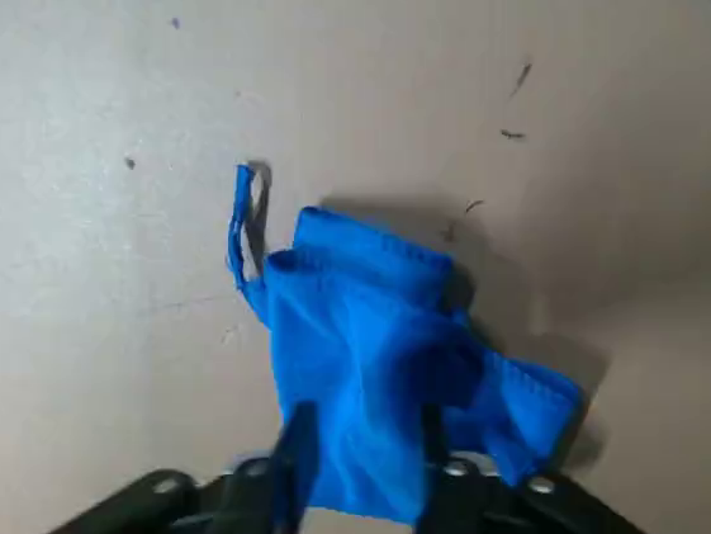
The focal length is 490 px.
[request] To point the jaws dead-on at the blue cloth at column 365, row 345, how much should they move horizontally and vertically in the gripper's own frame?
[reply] The offset is 0.002m left and 0.025m up.
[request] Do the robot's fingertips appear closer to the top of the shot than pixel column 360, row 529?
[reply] Yes.
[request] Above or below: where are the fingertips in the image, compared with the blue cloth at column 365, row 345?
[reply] The fingertips appear below the blue cloth at column 365, row 345 in the image.
